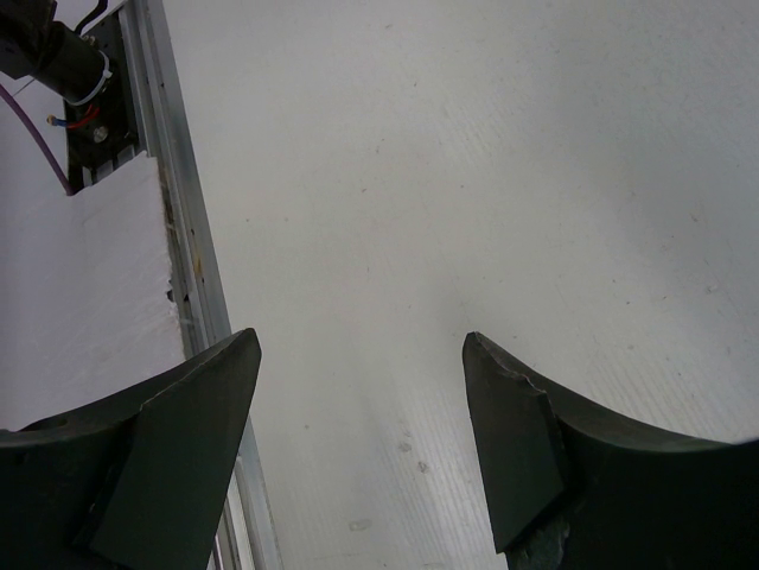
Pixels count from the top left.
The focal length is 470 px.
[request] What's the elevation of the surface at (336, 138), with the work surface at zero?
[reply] 0.0 cm
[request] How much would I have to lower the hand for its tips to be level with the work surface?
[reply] 13.7 cm
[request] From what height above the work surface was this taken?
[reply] 27.1 cm
